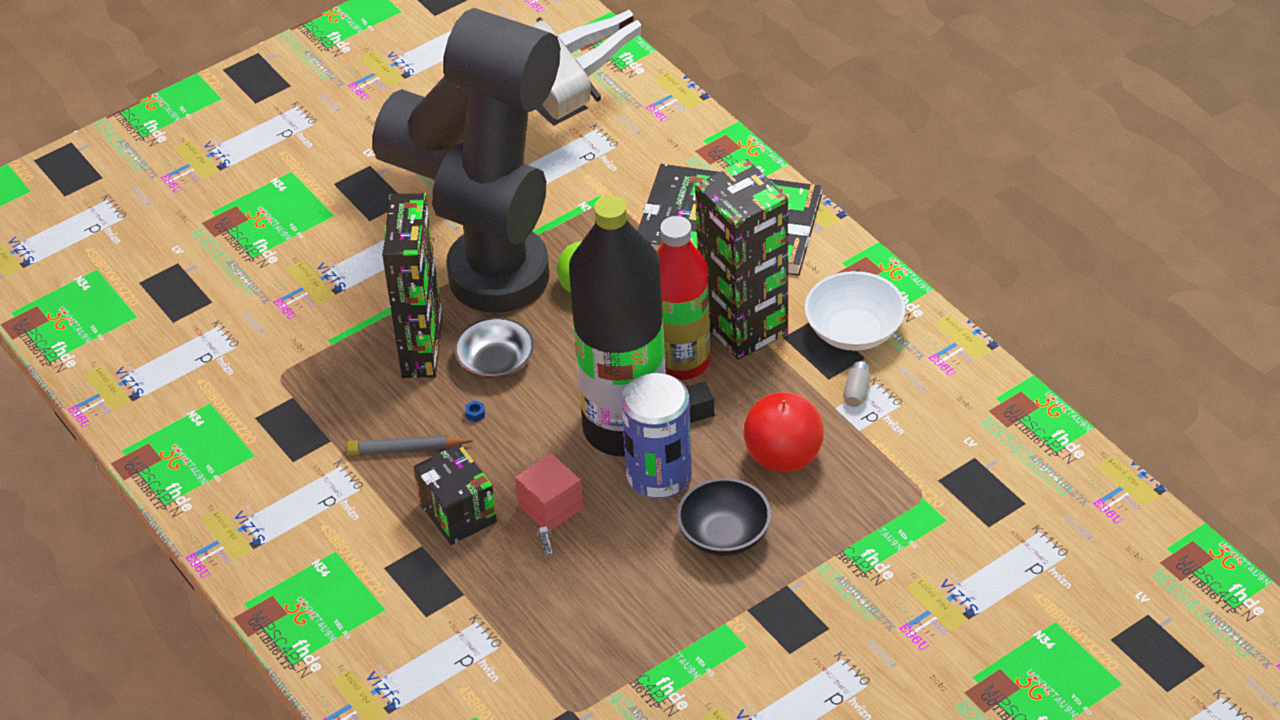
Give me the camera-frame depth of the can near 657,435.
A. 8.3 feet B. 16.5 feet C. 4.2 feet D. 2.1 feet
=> A.
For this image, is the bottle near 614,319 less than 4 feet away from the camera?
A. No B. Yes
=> A.
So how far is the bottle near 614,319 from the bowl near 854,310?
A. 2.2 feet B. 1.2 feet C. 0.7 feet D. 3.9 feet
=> B.
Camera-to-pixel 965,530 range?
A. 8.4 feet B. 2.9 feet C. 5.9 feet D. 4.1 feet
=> A.
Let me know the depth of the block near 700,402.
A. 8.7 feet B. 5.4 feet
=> A.
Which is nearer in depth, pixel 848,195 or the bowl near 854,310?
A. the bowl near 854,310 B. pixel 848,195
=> A.
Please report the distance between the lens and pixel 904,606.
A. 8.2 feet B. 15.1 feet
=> A.
